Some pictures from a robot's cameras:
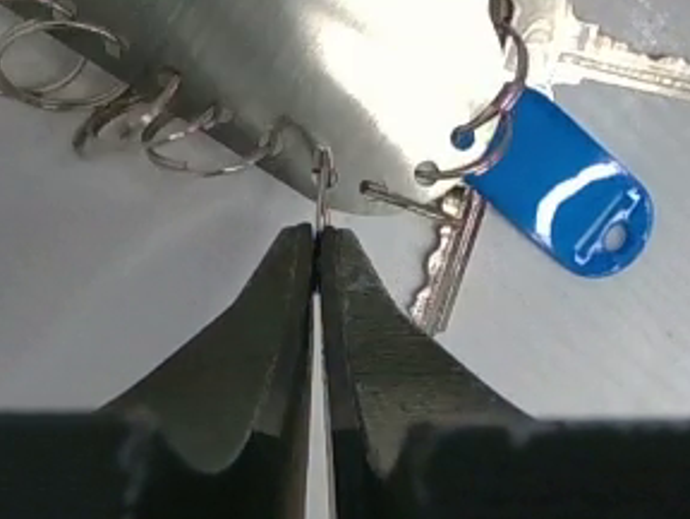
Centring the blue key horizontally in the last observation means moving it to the left.
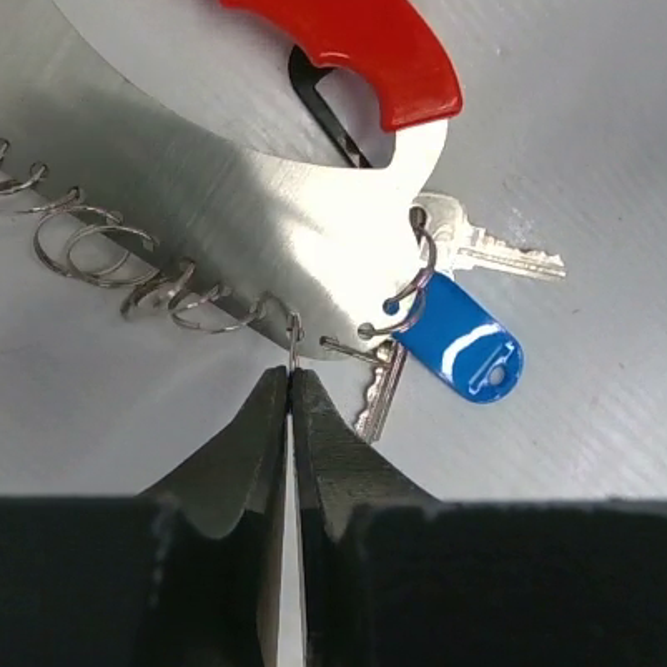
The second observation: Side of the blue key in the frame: right.
